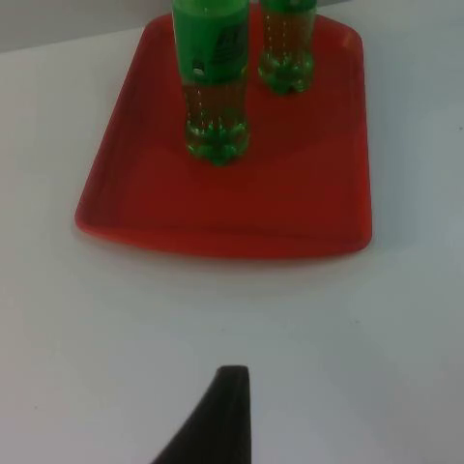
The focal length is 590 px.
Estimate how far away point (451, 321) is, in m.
0.47
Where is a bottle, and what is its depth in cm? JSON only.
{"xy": [210, 26], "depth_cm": 45.1}
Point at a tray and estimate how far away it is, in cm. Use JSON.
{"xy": [294, 200], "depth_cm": 54.1}
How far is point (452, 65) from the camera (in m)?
0.69
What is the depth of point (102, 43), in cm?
70.1
